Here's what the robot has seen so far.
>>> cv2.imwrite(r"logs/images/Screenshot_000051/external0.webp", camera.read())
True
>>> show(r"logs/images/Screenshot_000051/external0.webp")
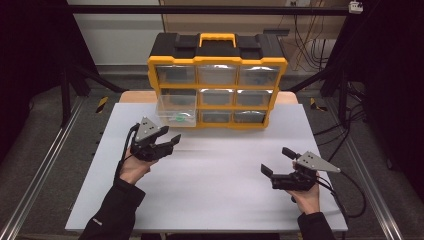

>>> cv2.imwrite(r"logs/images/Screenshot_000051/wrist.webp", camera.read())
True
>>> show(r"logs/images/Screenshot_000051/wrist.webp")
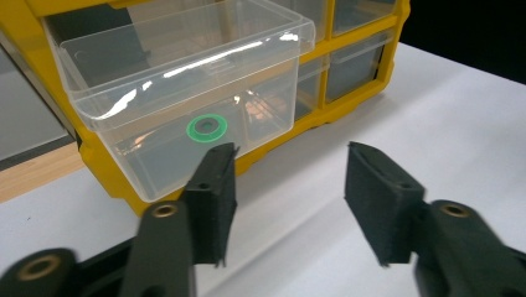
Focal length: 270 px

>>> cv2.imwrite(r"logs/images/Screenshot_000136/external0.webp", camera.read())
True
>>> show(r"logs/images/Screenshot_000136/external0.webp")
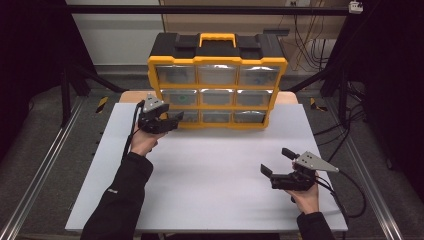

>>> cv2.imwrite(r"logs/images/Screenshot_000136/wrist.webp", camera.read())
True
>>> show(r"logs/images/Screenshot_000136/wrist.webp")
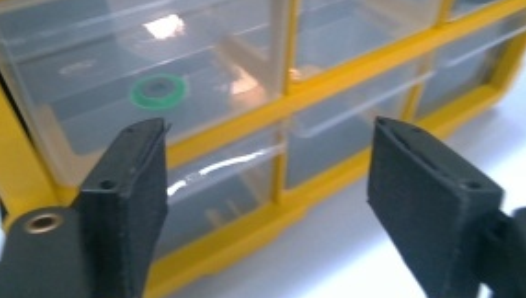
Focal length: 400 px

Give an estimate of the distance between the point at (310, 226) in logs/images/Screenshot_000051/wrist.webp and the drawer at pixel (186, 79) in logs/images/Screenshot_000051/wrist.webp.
205 mm.
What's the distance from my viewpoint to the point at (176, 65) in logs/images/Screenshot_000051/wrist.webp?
112 mm.
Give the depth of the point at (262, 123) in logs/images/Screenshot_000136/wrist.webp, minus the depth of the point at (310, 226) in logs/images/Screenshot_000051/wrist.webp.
-65 mm.
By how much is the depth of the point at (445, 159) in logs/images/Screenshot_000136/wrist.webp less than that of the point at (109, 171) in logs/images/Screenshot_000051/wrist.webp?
132 mm.
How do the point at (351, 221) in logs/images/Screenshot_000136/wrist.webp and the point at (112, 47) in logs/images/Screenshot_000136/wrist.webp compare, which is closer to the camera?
The point at (112, 47) in logs/images/Screenshot_000136/wrist.webp.
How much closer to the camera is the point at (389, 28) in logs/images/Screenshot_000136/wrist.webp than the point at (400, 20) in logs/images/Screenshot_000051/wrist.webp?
109 mm.
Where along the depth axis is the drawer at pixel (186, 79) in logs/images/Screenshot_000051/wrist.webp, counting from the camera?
115 mm.
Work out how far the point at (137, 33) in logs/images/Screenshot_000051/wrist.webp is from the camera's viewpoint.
183 mm.
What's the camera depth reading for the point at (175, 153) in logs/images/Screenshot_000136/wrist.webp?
180 mm.
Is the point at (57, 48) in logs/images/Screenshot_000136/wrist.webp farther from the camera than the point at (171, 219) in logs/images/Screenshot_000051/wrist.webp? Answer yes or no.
Yes.
